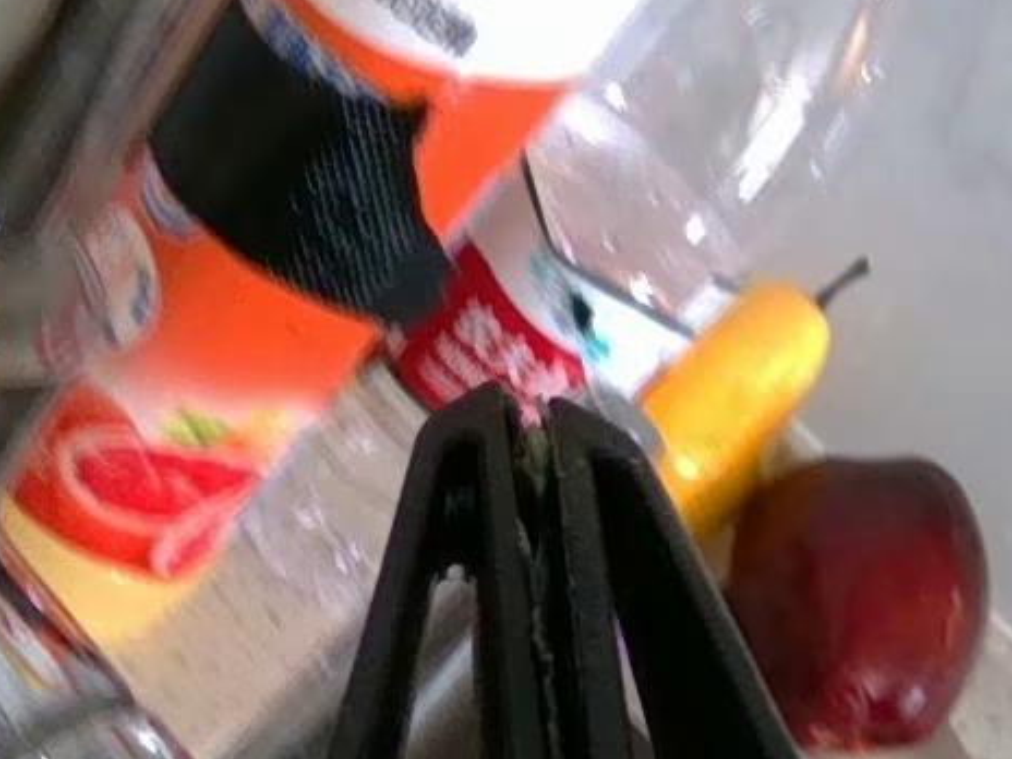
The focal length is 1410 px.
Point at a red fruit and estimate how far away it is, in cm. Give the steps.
Location: (860, 570)
Endpoints: (857, 461), (857, 749)
Span in the image = 749 - 461 = 288 px
True span: about 8.3 cm
Distance = focal length * true span / span in the image = 1410 * 8.3 / 288 = 40.6 cm
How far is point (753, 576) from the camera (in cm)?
41.1
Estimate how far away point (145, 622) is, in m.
0.284
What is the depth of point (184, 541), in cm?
26.3
